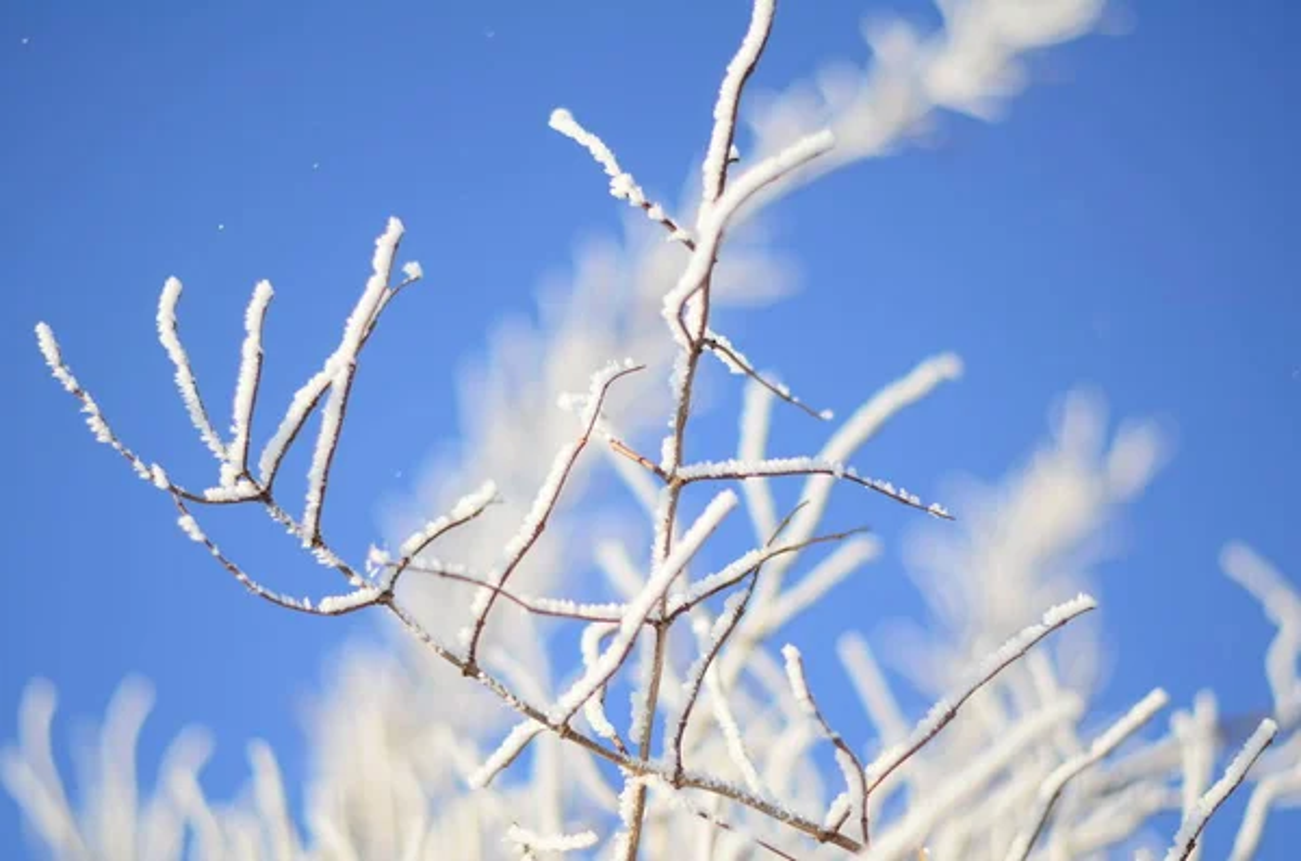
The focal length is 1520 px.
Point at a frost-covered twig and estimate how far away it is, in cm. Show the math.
Location: (549, 495)
Opposite edges: (467, 660), (625, 361)
Span in pixels = sqrt((625 - 467)^2 + (660 - 361)^2) = 338 px
Physical span: about 7.4 cm
Distance from the camera = focal length * physical span / span in pixels = 1520 * 7.4 / 338 = 33.3 cm
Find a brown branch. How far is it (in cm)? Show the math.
Location: (547, 508)
Opposite edges: (467, 666), (627, 367)
Span in pixels = sqrt((627 - 467)^2 + (666 - 367)^2) = 339 px
Physical span: about 7.6 cm
Distance from the camera = focal length * physical span / span in pixels = 1520 * 7.6 / 339 = 34.1 cm
